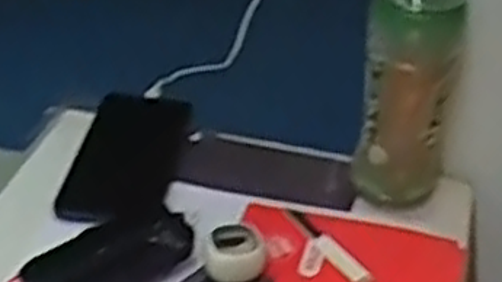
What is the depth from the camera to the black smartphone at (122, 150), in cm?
71.1
